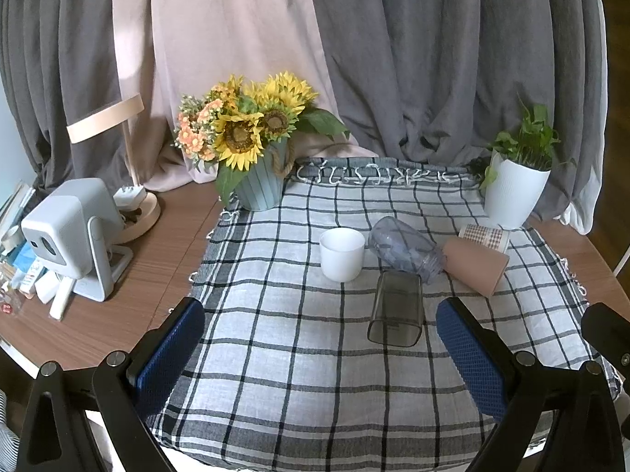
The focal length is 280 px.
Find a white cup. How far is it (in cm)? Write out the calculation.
Location: (342, 246)
Endpoints: (342, 227), (342, 282)
Apparent size = 282 − 227 = 55 px
Physical size ≈ 8.5 cm
Distance = focal length × physical size / apparent size = 280 × 8.5 / 55 = 43.3 cm
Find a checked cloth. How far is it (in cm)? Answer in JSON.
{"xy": [283, 386], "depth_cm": 29.6}
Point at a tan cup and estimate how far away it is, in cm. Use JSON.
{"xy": [480, 266], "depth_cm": 37.3}
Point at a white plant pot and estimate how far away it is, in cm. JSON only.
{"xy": [511, 198], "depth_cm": 48.4}
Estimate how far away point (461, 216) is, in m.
0.562
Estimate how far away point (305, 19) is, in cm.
51.3
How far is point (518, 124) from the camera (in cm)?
52.9
